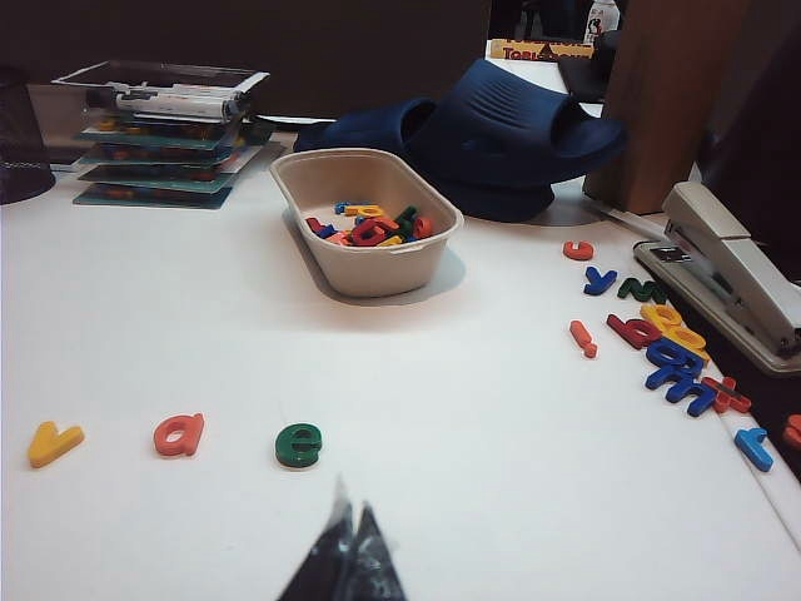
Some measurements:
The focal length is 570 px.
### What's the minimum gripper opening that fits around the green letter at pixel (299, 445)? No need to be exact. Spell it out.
two centimetres

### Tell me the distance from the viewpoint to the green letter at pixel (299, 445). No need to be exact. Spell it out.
twenty-eight centimetres

